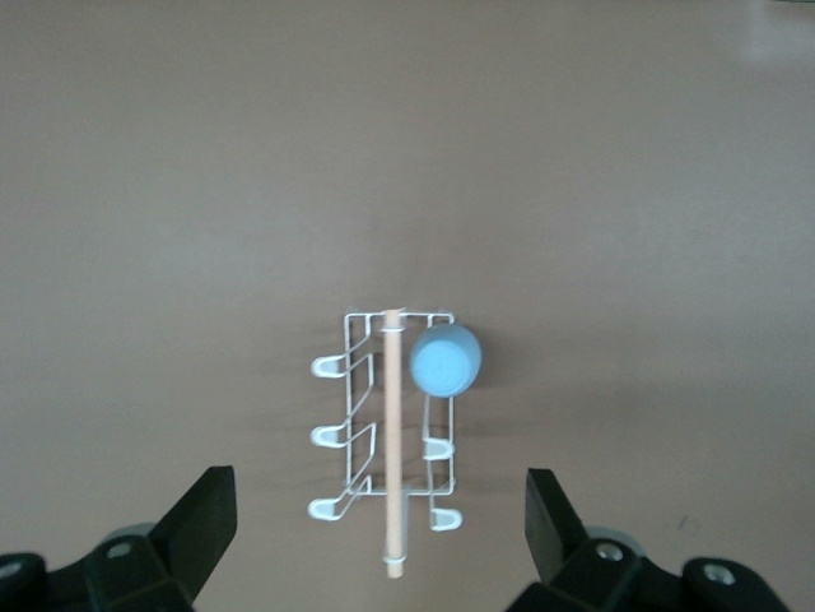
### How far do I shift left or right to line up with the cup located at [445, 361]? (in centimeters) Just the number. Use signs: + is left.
-4.1

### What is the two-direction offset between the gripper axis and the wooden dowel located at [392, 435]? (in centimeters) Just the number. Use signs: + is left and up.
0.7, -7.5

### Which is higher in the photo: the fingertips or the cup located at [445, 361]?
the cup located at [445, 361]

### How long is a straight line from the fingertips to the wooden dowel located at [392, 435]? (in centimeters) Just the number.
28.9

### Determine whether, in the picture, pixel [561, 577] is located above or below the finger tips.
below

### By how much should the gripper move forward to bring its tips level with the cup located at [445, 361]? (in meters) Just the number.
0.297

